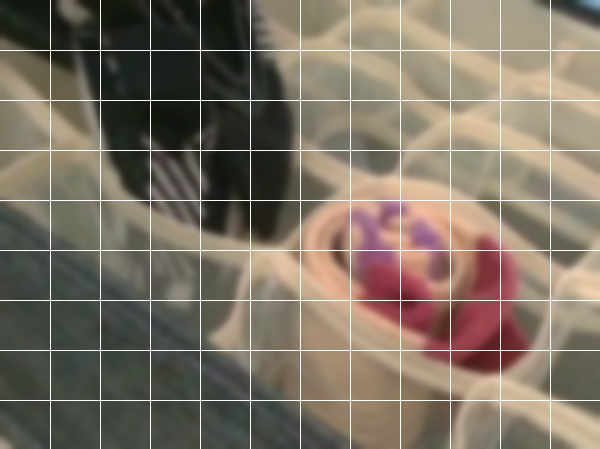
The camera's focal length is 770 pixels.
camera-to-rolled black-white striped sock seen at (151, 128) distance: 23 centimeters.
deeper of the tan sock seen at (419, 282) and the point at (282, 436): The tan sock seen at (419, 282).
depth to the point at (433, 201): 25 centimeters.
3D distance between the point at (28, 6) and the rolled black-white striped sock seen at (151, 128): 5 centimeters.
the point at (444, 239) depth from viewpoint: 23 centimeters.
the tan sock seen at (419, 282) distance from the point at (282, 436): 7 centimeters.
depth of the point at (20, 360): 22 centimeters.
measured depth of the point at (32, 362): 22 centimeters.
